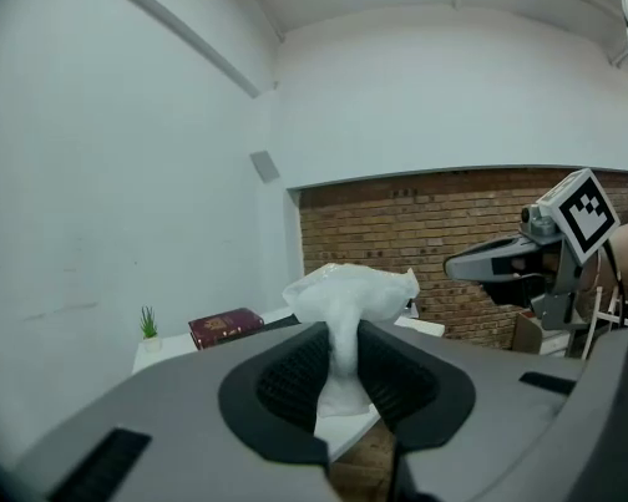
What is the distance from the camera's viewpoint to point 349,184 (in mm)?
1424

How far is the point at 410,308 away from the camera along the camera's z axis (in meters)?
1.236

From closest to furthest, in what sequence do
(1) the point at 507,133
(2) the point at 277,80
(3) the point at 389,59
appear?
1. (1) the point at 507,133
2. (3) the point at 389,59
3. (2) the point at 277,80

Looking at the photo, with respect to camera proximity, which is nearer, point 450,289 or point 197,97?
point 197,97

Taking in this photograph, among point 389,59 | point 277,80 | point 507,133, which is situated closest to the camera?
point 507,133

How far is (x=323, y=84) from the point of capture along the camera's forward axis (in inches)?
48.90

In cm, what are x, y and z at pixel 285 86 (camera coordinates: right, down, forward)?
(-30.8, -148.8, 137.1)

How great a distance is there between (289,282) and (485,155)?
5.627 ft

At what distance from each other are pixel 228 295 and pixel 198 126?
100.1cm

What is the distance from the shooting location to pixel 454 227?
45.14 inches

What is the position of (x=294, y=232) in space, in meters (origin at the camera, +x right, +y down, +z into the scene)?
(-0.161, -0.153, 1.559)

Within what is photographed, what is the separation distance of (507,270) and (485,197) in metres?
1.450

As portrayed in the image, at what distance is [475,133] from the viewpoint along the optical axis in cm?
87.2

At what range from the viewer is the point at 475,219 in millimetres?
1076

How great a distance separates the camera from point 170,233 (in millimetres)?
802

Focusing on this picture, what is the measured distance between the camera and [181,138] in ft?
2.603

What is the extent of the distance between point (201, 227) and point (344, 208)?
101.3 centimetres

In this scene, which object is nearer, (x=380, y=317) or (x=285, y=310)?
(x=380, y=317)

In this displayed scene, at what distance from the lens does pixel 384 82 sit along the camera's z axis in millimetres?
1060

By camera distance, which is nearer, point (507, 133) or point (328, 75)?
point (507, 133)

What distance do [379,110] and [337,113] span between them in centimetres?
33.0

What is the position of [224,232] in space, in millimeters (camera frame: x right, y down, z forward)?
(-545, -106, 1118)

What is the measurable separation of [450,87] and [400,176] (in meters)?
0.824
